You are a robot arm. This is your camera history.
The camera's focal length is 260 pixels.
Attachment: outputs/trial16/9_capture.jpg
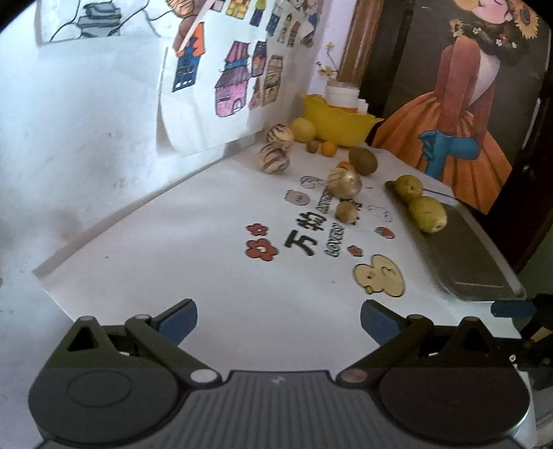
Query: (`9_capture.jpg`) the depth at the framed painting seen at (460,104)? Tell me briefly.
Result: 25.8 inches from the camera.
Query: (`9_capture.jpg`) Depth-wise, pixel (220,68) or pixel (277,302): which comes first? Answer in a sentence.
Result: Pretty sure it's pixel (277,302).
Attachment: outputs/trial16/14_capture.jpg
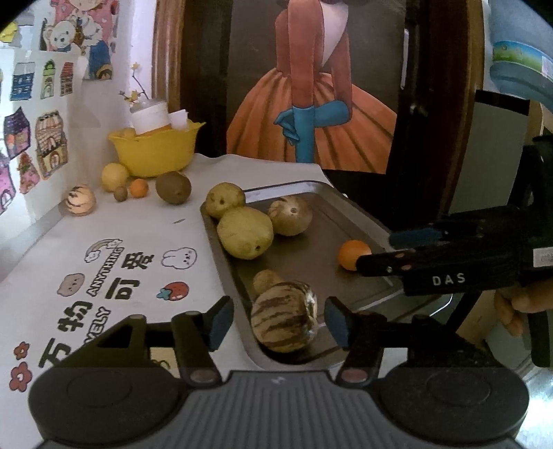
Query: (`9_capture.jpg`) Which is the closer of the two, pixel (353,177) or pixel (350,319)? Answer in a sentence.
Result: It's pixel (350,319).
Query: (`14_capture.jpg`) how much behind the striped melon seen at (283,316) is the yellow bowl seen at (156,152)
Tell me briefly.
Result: Approximately 10.6 inches.
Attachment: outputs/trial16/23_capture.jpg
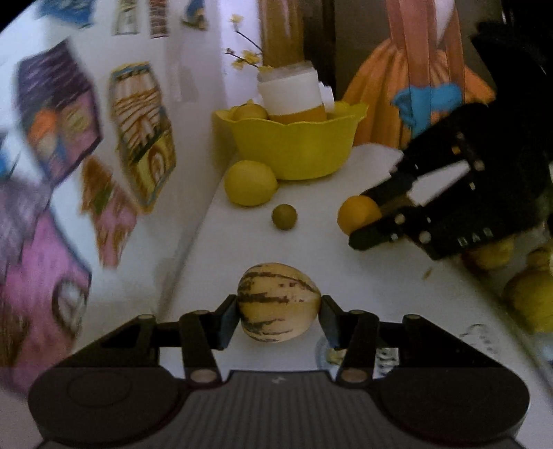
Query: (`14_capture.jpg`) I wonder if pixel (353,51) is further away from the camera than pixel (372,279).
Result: yes
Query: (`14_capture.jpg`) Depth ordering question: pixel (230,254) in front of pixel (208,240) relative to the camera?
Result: yes
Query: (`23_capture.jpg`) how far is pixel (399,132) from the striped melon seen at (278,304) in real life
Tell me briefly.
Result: Just about 27.8 inches.
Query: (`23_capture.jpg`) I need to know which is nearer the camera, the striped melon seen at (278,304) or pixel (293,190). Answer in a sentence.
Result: That's the striped melon seen at (278,304).
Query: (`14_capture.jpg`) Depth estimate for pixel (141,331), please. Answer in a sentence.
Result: It's roughly 3.1 inches from the lens.
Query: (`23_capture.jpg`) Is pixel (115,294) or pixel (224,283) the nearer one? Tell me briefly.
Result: Pixel (115,294), I think.
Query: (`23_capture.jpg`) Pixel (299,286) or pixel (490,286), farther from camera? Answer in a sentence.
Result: Pixel (490,286) is further.
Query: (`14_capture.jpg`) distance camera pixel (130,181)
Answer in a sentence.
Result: That's 17.9 inches.
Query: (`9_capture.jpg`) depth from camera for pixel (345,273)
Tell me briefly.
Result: Estimated at 9.4 inches.
